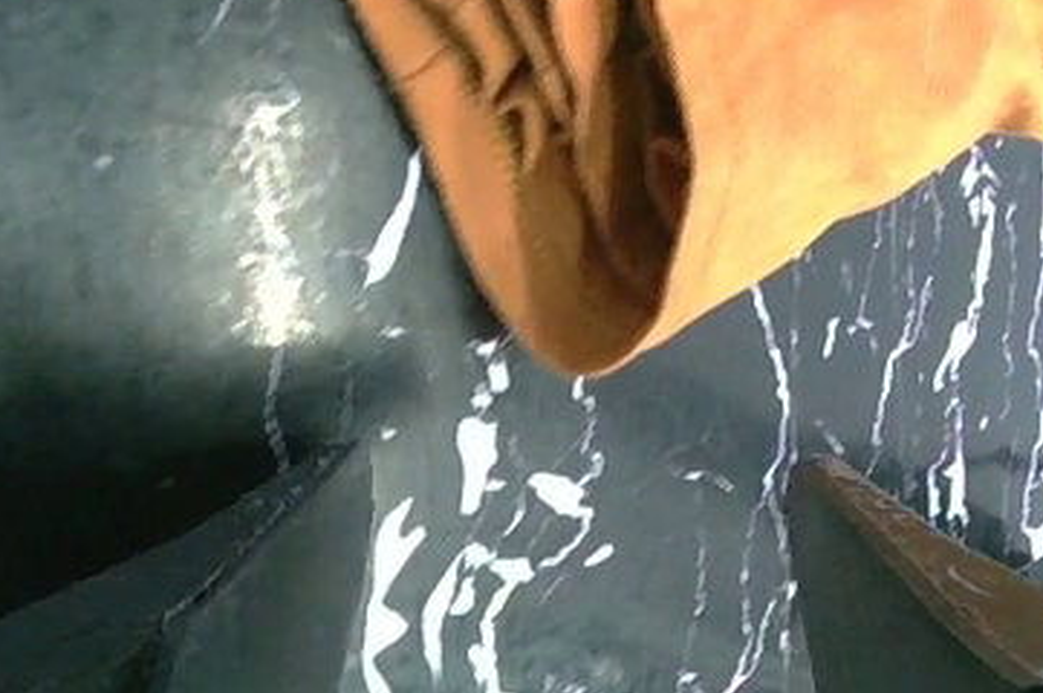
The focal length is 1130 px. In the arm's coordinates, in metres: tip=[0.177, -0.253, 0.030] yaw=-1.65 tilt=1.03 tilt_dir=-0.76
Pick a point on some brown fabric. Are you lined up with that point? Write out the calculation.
Brown fabric: at (683, 15)
Where the gripper would land if it went straight down: (448, 451)
Gap right in the picture: about 0.016 m
Gap up in the picture: about 0.061 m
Picture right, in the arm's axes = (cos(yaw), sin(yaw)) = (cos(-1.65), sin(-1.65)) = (-0.079, -0.997)
Picture up, in the arm's axes = (-sin(yaw), cos(yaw)) = (0.997, -0.079)
Move = gap right * picture right + gap up * picture up = 0.016 * (-0.079, -0.997) + 0.061 * (0.997, -0.079) = (0.060, -0.021) m
Goal = tip + move = (0.177, -0.253) + (0.060, -0.021) = (0.237, -0.274) m
Distance to move = sqrt(0.060^2 + (-0.021)^2) = 0.064 m
Lined up (within 0.02 m)? 0.064 >= 0.02, so no
